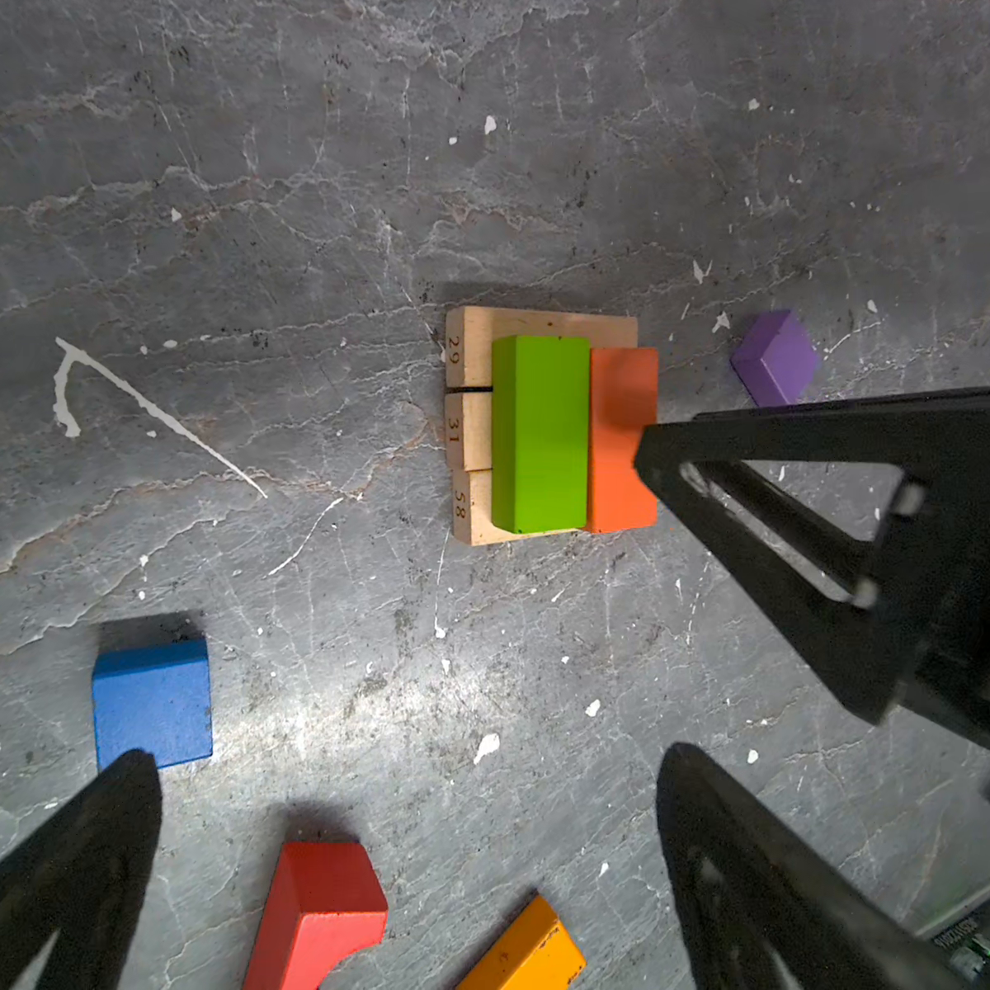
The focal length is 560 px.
1. If the blue block near [151, 685] is ranked as less distant from the camera than the purple block near [778, 359], is that ranking wrong or correct?
Correct
2. If a depth cutoff kept only the closer of the blue block near [151, 685] and the purple block near [778, 359], would the blue block near [151, 685] be kept?
Yes
3. Suppose the purple block near [778, 359] got nudged directly away from the orange bar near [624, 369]. Would it move to the left or right in the image?
Right
4. If the purple block near [778, 359] is towed to the right on screen, is it being pulled toward the orange bar?
No
5. Which side of the blue block near [151, 685] would you tap to send it toward the middle of the picture, left or right?
Left
